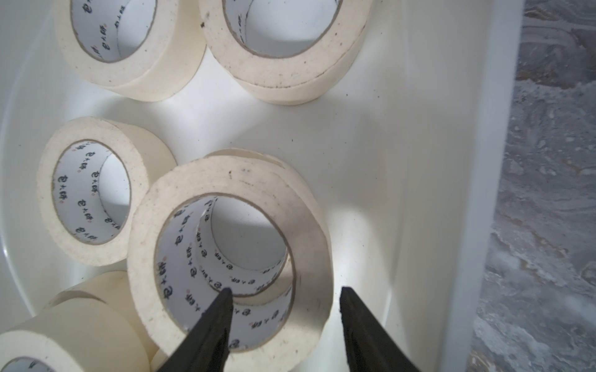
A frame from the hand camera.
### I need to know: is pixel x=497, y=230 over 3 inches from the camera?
yep

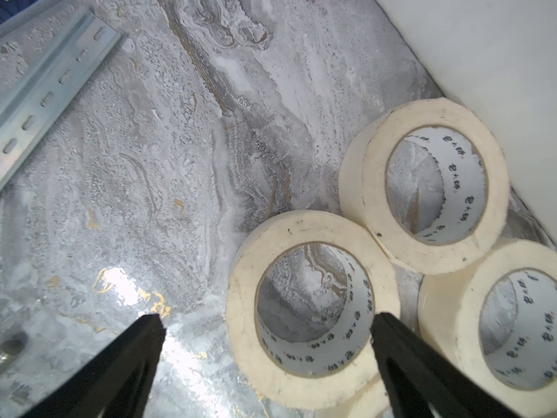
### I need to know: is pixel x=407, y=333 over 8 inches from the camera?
nope

